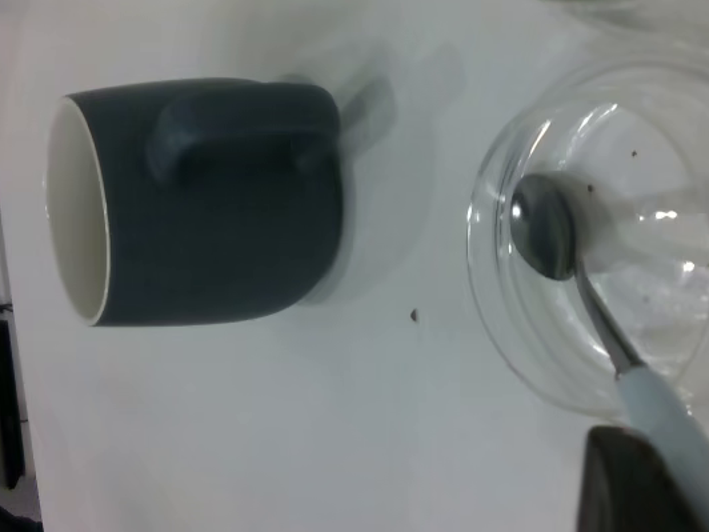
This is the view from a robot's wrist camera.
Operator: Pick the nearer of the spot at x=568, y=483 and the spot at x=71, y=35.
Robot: The spot at x=568, y=483
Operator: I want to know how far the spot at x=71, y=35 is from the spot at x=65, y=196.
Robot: 28.9cm
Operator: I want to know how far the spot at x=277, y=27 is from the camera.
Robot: 32.5cm
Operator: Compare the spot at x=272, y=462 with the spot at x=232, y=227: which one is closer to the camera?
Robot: The spot at x=232, y=227
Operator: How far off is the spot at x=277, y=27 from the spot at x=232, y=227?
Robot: 9.9cm
